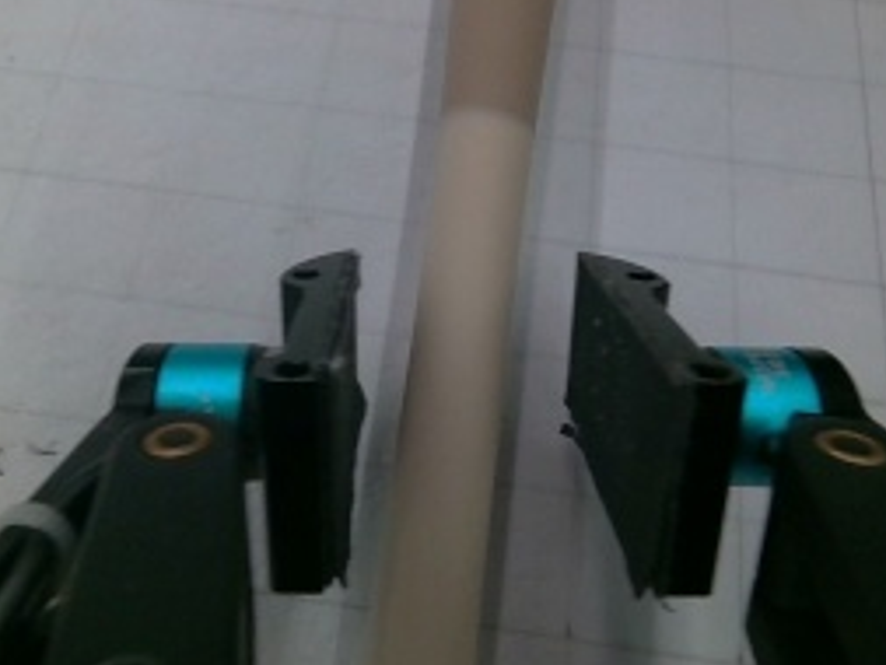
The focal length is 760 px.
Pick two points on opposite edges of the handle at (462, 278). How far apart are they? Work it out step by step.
Real size: about 1.2 cm
Edges: (421, 274), (511, 284)
Size in pixels = sqrt((511 - 421)^2 + (284 - 274)^2) = 91 px
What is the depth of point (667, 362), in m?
0.073
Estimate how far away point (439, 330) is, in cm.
9.8
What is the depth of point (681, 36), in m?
0.140
